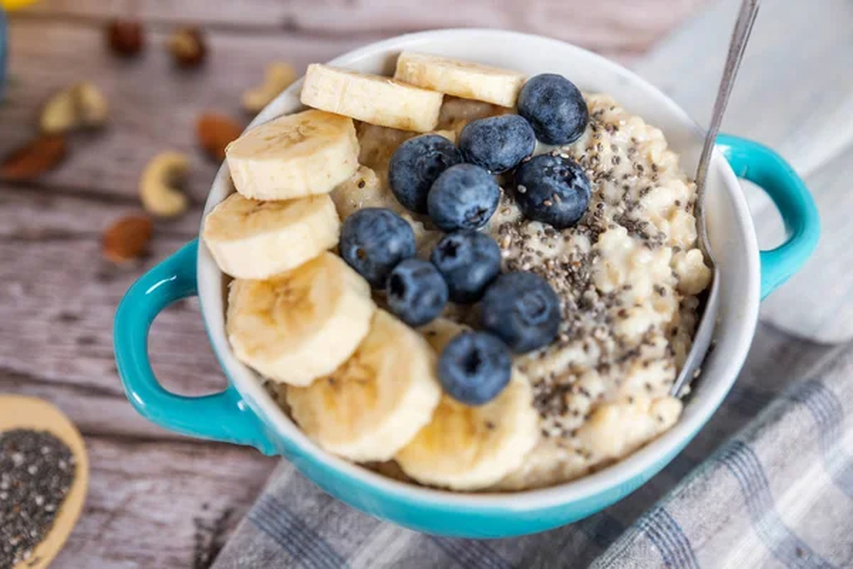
- the banana slice seen at (472,433) range from camera: 28.1 centimetres
- estimated depth of the blueberry seen at (376,242): 29.1 centimetres
- closest to lens, the spot at (451,174) or the cashew nut seen at (74,108): the spot at (451,174)
- farther of the spot at (178,61) and the spot at (289,154): the spot at (178,61)
- est. distance the cashew nut seen at (74,108) to the blueberry seen at (376,242): 19.9 centimetres
